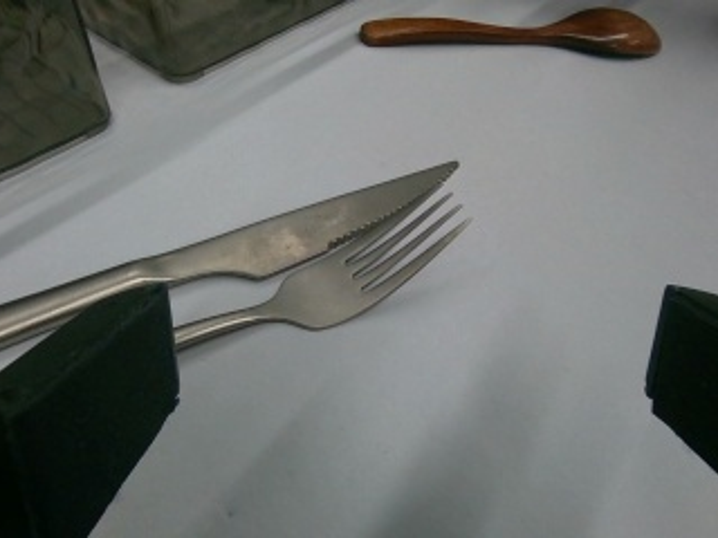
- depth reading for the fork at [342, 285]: 16.2 cm.
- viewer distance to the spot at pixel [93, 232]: 16.4 cm.
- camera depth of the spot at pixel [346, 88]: 22.9 cm.
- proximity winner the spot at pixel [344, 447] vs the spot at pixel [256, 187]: The spot at pixel [344, 447].
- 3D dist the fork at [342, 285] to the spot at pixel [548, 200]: 9.7 cm.
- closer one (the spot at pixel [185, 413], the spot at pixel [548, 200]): The spot at pixel [185, 413].
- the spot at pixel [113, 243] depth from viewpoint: 16.2 cm.
